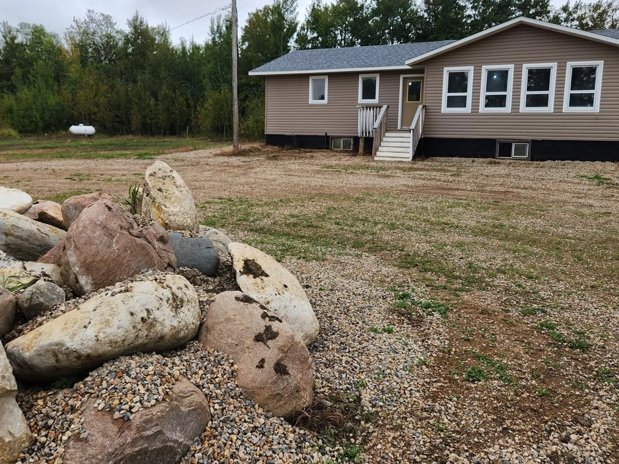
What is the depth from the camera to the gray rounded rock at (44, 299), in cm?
256.2
